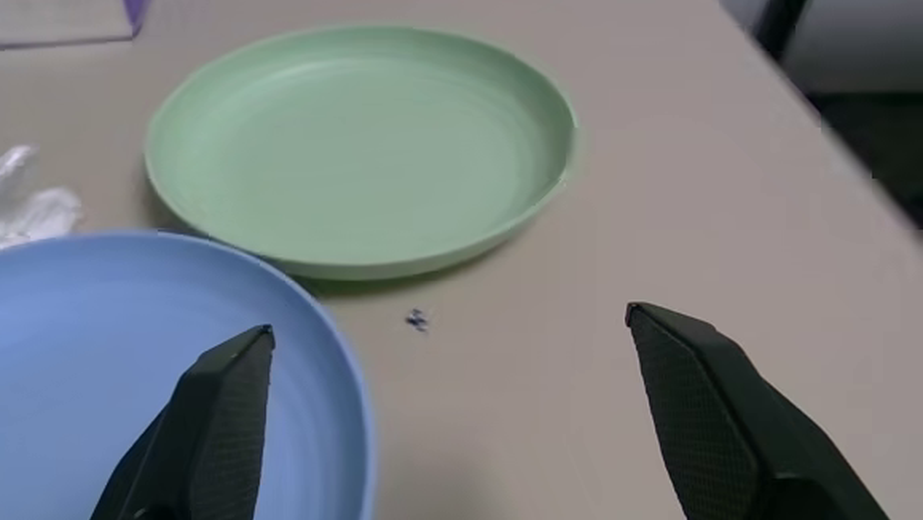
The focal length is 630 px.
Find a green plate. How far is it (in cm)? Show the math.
Position in the image: (351, 153)
Edge pixels: (145, 153), (569, 153)
Apparent size = 569 - 145 = 424 px
Actual size ≈ 19.3 cm
Distance = focal length × actual size / apparent size = 630 × 19.3 / 424 = 28.7 cm
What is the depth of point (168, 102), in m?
0.303
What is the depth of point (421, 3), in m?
0.437
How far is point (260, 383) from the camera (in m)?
0.117
